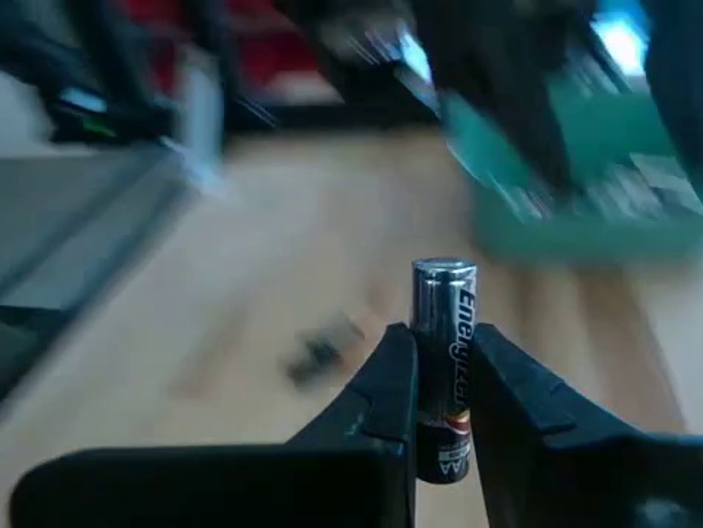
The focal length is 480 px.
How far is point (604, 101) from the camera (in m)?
0.388
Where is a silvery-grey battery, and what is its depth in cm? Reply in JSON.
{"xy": [443, 365], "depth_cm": 9.6}
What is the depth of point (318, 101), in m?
0.569
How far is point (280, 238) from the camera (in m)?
0.404
